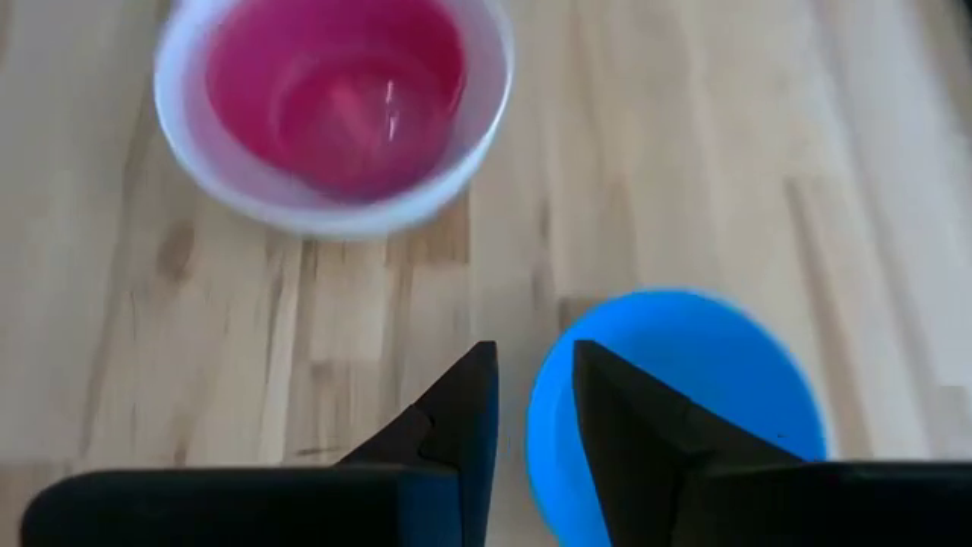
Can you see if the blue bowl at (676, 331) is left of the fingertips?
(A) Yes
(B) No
B
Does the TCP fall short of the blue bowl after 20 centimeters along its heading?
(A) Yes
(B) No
B
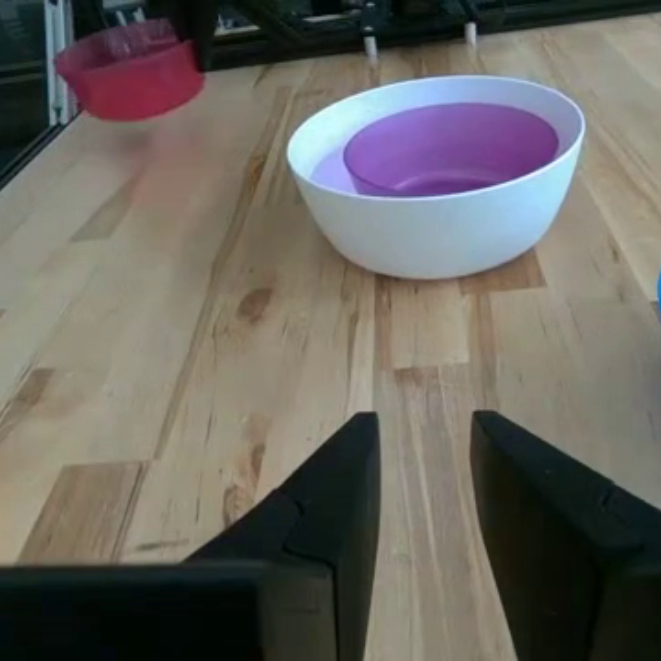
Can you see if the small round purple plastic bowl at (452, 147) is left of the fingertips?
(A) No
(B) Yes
A
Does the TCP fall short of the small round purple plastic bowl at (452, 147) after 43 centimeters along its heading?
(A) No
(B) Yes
A
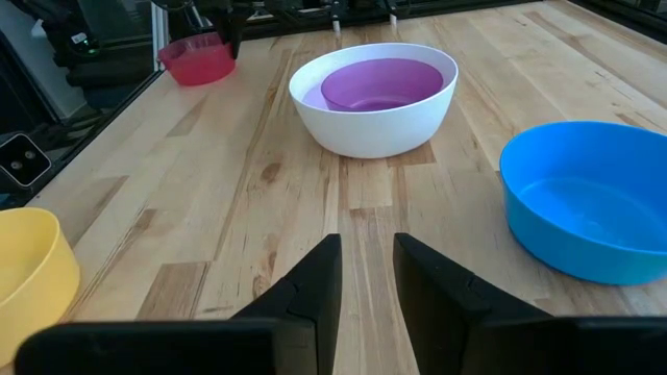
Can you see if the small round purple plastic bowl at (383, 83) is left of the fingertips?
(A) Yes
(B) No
B
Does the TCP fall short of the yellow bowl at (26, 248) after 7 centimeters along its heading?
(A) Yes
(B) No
A
